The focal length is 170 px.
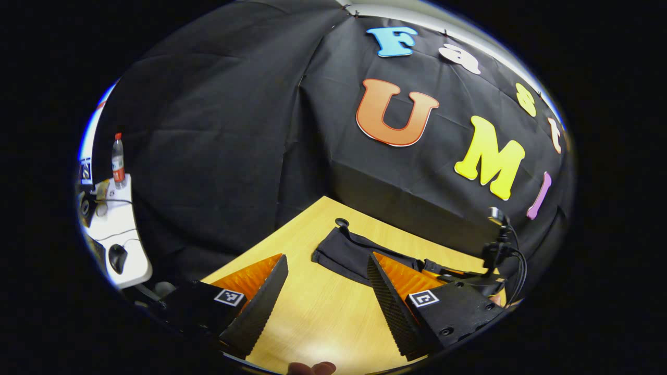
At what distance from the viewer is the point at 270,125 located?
59.4cm

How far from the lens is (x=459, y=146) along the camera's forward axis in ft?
1.672

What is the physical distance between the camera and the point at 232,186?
604 mm

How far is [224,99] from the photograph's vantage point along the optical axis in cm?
40.7

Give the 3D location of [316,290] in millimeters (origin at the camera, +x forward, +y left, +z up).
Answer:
(290, 35, -237)

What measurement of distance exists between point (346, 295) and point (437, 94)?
843 millimetres

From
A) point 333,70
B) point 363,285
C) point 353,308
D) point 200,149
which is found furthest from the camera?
point 333,70

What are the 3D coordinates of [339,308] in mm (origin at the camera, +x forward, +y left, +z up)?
(258, -13, -270)

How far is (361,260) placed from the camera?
16.71 inches

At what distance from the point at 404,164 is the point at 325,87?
1.610 feet

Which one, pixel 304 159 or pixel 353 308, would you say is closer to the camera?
pixel 353 308

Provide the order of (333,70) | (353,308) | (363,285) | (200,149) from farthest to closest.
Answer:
(333,70) > (200,149) > (363,285) > (353,308)

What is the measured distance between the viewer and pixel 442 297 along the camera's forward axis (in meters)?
0.057

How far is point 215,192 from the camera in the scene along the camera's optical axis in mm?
560

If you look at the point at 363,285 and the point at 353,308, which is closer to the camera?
the point at 353,308

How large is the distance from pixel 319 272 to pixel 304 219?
0.238 meters

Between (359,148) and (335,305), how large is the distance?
23.86 inches

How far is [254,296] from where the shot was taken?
7.1 centimetres

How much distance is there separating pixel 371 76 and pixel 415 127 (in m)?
0.317

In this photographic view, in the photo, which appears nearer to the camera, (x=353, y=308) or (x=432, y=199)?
(x=353, y=308)

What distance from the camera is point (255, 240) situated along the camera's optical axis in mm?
810

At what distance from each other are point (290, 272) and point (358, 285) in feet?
0.542

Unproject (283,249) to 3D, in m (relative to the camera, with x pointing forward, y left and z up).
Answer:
(0.373, 0.122, -0.165)
